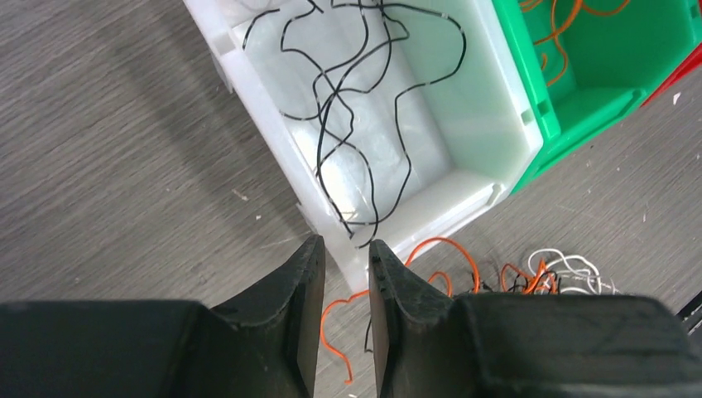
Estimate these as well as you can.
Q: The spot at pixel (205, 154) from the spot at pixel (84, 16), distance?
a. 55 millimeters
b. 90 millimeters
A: b.
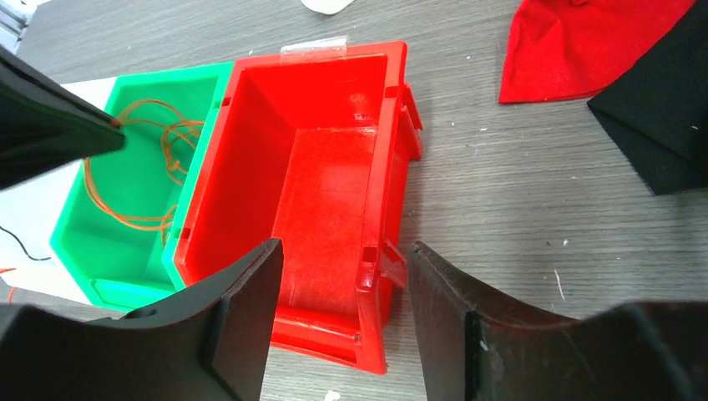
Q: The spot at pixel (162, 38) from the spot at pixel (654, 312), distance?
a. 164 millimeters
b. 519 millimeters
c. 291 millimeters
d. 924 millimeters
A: b.
